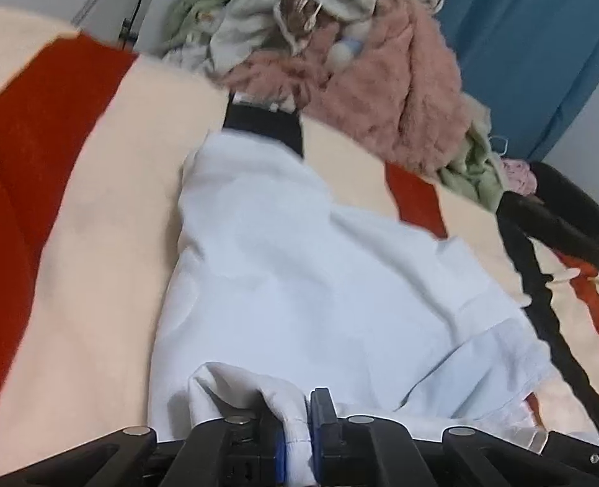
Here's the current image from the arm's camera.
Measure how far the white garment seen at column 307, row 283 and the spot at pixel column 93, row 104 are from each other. I get 259 mm.
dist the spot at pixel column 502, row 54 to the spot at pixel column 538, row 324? Around 1596 mm, point to point.
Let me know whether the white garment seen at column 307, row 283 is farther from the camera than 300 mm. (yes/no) no
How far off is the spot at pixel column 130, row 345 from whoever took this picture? Looks like 187 mm.
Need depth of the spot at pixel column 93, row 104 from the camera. Depth: 359 mm.
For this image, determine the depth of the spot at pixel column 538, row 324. It's 512 mm away.
